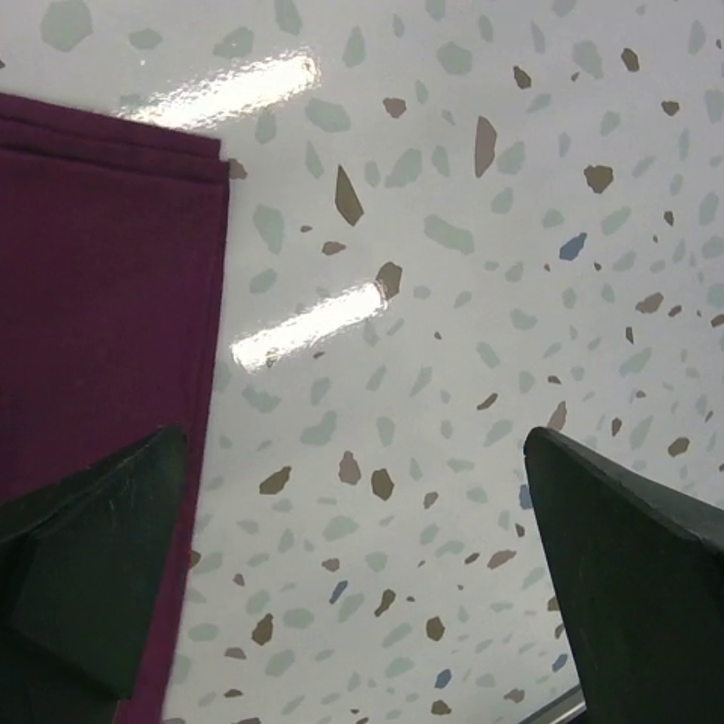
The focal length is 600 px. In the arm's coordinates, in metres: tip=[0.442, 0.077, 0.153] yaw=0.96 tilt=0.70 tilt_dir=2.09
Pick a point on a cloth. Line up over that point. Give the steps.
Cloth: pixel (44, 242)
Going straight down, the gripper lands at: (256, 337)
Gap right in the picture ≈ -0.083 m
Gap up in the picture ≈ 0.045 m
Picture right, in the arm's axes = (cos(yaw), sin(yaw)) = (cos(0.96), sin(0.96)) = (0.574, 0.819)
Picture up, in the arm's axes = (-sin(yaw), cos(yaw)) = (-0.819, 0.574)
Move = gap right × picture right + gap up × picture up = -0.083 × (0.574, 0.819) + 0.045 × (-0.819, 0.574) = (-0.084, -0.042) m
Target = tip + move = (0.442, 0.077) + (-0.084, -0.042) = (0.358, 0.035) m
Distance to move = √((-0.084)² + (-0.042)²) = 0.094 m
Already lined up (within 0.02 m)? 0.094 ≥ 0.02, so no
